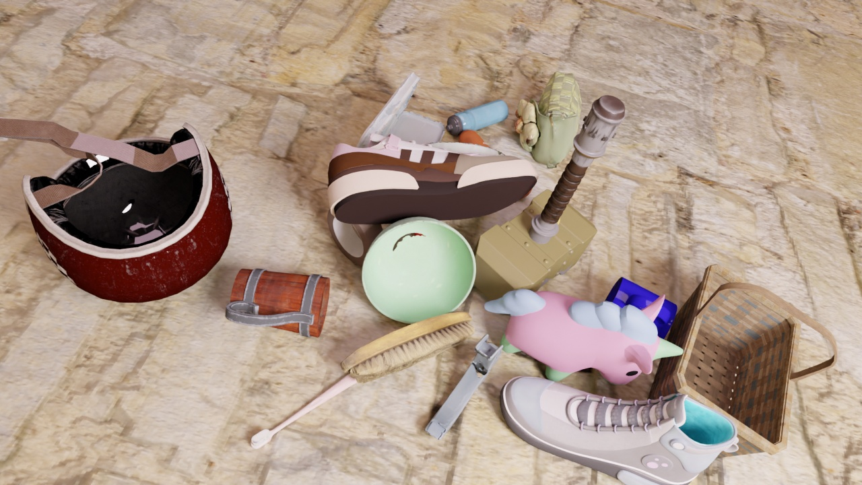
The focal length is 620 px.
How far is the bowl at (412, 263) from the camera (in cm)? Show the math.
Opposite edges: (361, 270), (475, 270)
True size across the line of sight: about 15.5 cm
Apparent size = 475 - 361 = 114 px
Distance = focal length * true size / apparent size = 620 * 15.5 / 114 = 84.3 cm
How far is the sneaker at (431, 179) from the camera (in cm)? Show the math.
Opposite edges: (327, 184), (536, 172)
True size across the line of sight: about 28.5 cm
Apparent size = sqrt((536 - 327)^2 + (184 - 172)^2) = 209 px
Distance = focal length * true size / apparent size = 620 * 28.5 / 209 = 84.5 cm
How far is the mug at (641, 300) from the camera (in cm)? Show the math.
Opposite edges: (612, 287), (672, 323)
True size across the line of sight: about 9.9 cm
Apparent size = sqrt((672 - 612)^2 + (323 - 287)^2) = 70 px
Distance = focal length * true size / apparent size = 620 * 9.9 / 70 = 87.7 cm
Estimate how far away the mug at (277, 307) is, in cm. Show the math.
Opposite edges: (231, 289), (327, 308)
True size across the line of sight: about 12.2 cm
Apparent size = sqrt((327 - 231)^2 + (308 - 289)^2) = 98 px
Distance = focal length * true size / apparent size = 620 * 12.2 / 98 = 77.2 cm
